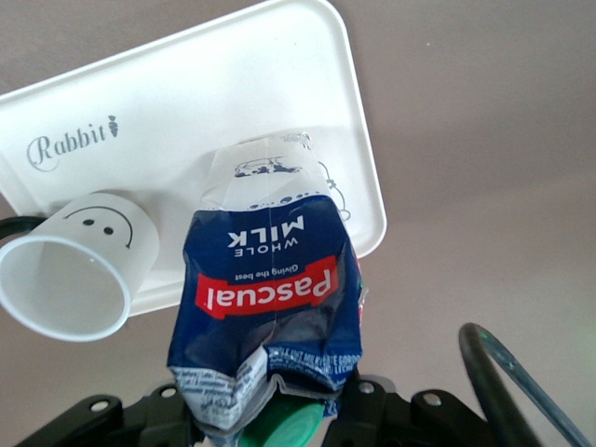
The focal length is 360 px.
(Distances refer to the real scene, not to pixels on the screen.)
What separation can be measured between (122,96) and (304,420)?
0.27m

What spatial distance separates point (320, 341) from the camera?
0.339ft

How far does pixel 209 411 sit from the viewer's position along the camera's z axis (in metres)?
0.10

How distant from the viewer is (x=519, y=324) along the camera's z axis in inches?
15.67

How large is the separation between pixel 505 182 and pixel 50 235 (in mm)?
361

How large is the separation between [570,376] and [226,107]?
507 millimetres

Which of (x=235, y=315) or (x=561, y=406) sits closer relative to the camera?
(x=235, y=315)

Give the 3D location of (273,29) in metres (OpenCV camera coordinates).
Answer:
(-0.019, -0.138, 0.253)

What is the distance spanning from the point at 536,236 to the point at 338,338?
324 mm

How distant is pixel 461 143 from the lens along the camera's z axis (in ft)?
0.98

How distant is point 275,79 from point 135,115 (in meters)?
0.11

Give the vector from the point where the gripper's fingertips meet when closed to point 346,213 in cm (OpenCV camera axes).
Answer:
(5.2, -7.0, 15.8)

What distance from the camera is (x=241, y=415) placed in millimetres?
103

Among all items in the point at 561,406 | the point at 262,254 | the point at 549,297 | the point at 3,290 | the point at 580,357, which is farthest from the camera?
the point at 561,406

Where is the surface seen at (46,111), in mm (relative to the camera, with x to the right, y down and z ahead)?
(-199, -89, 279)

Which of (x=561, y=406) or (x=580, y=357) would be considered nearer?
(x=580, y=357)

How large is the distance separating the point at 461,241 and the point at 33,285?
14.62 inches

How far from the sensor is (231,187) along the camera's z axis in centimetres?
19.2

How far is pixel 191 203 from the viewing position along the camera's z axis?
1.037ft

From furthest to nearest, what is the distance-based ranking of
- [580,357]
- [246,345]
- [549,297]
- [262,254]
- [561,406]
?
[561,406]
[580,357]
[549,297]
[262,254]
[246,345]

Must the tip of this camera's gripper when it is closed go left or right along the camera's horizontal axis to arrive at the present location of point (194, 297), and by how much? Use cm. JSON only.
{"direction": "left", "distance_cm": 2.5}

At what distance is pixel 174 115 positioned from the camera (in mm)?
280

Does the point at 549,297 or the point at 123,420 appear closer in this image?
the point at 123,420

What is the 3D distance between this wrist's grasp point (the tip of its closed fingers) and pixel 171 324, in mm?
255

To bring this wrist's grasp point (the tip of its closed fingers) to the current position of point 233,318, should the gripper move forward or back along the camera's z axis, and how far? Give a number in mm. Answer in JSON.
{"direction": "back", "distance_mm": 48}

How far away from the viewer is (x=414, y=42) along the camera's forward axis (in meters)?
0.26

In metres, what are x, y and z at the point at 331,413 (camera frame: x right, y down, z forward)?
(0.010, 0.059, 0.113)
